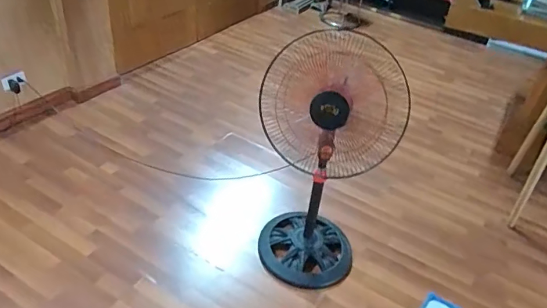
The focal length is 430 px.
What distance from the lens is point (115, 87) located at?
2.467 metres

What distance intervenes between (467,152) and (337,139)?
1.387 metres

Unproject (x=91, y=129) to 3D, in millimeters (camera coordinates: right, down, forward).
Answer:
(-925, -122, 2192)

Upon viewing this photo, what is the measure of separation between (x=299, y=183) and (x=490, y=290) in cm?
87.5

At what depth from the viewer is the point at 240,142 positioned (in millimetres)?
2271

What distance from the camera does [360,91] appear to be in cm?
123.8

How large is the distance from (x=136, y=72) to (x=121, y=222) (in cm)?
116.0

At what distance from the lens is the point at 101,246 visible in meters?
1.679

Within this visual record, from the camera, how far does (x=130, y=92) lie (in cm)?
246.0

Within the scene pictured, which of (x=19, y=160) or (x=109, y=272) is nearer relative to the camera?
(x=109, y=272)

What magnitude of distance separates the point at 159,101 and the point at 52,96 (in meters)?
0.561

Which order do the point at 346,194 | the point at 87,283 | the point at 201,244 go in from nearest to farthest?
the point at 87,283 → the point at 201,244 → the point at 346,194

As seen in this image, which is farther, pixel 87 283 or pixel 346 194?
pixel 346 194

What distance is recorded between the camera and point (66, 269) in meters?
1.581

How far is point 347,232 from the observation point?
1838 millimetres

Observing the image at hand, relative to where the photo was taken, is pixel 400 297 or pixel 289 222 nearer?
pixel 400 297

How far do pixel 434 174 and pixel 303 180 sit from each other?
0.762m

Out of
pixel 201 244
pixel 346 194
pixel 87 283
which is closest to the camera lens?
pixel 87 283

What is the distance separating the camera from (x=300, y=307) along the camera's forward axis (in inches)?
61.61

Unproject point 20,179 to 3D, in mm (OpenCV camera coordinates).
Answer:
(-1091, 112, 1861)

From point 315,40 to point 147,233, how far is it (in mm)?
1073

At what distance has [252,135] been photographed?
2556 millimetres

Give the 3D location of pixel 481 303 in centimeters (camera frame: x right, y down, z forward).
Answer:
(80.5, 57.8, 166.8)
